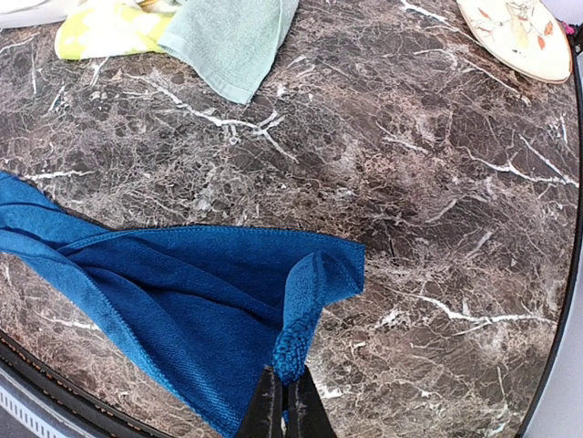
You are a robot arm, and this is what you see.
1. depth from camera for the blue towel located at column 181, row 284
Maybe 0.269 m.
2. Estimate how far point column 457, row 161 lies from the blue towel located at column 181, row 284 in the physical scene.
0.296 m or so.
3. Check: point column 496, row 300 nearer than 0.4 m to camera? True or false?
True.
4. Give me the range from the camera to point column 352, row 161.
Point column 352, row 161 sits about 0.286 m away.
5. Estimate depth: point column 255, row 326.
I'd estimate 0.252 m.
